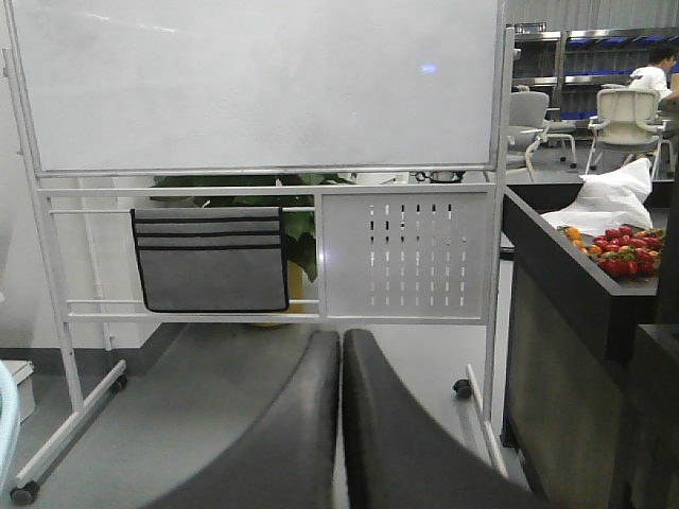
> How much distance separates the camera from the point at (286, 303)? A rough figure will do.
The camera is separated from the point at (286, 303) by 1.4 m.
> Quick one: depth of the point at (592, 286)? A rough figure will do.
The range from the camera to the point at (592, 286) is 0.8 m.
> Assess if the point at (242, 348) is at a larger distance from the camera than the point at (266, 234). Return a boolean.
True
> When you look at this picture and think about how far things are from the camera, which would you say is nearer, the point at (634, 208) or the point at (198, 445)?
Looking at the point at (634, 208) and the point at (198, 445), what sits nearer the lens is the point at (634, 208).
> Checking: how far is the point at (400, 262) from the point at (198, 445)? A rough figure will do.
Going straight from the point at (400, 262) to the point at (198, 445) covers 0.8 m.
